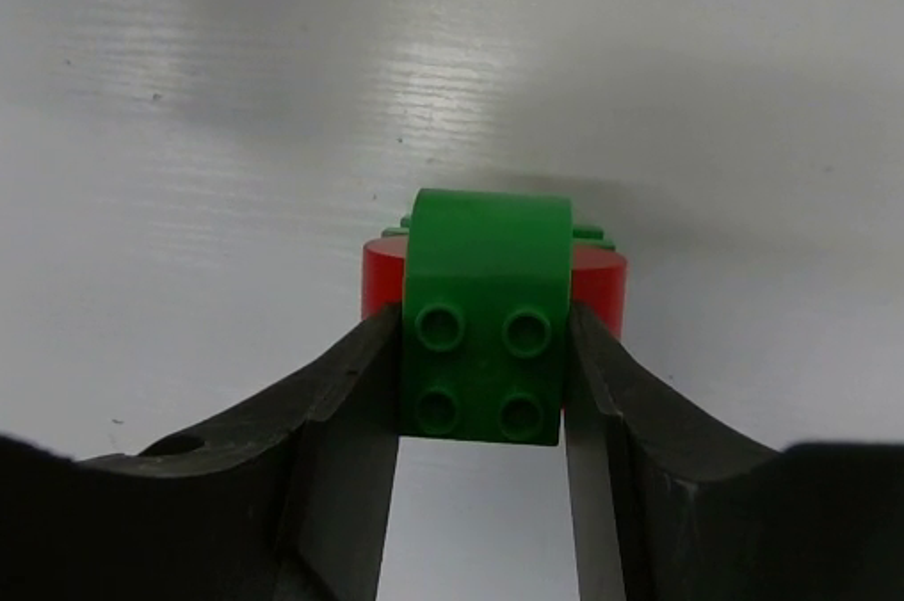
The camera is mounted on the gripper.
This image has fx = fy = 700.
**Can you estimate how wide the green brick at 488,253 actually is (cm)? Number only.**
3.0

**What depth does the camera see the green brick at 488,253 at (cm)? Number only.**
13.2

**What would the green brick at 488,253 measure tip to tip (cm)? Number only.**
4.8

